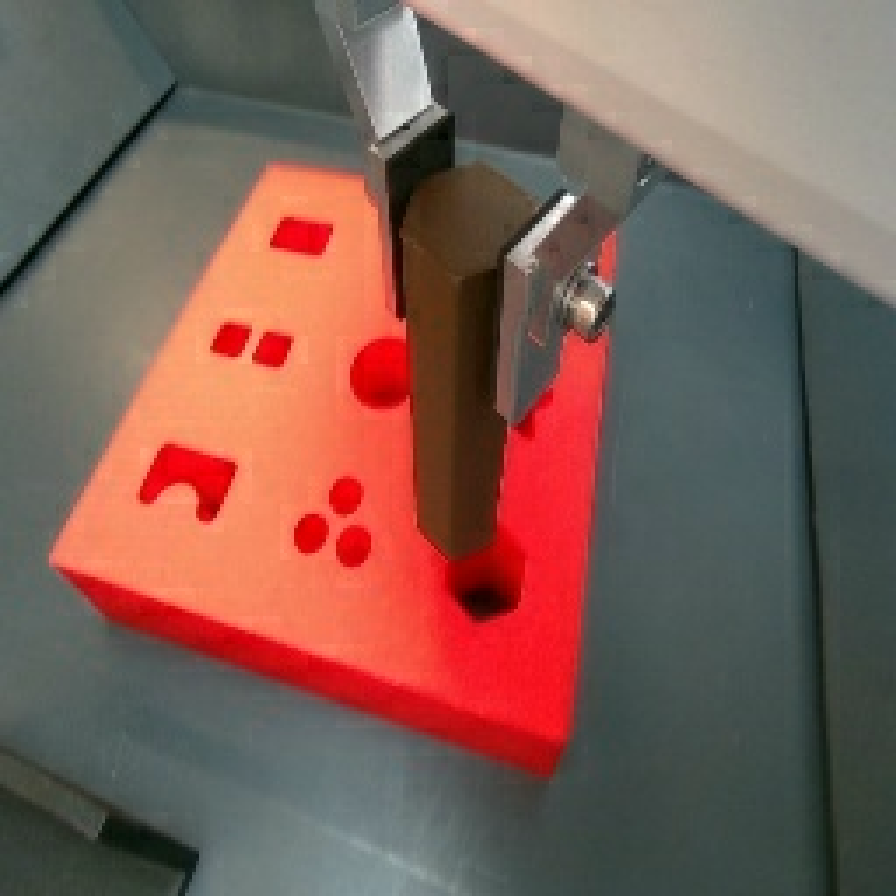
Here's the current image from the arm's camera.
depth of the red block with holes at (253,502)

Looking through the camera, the red block with holes at (253,502) is about 246 mm away.

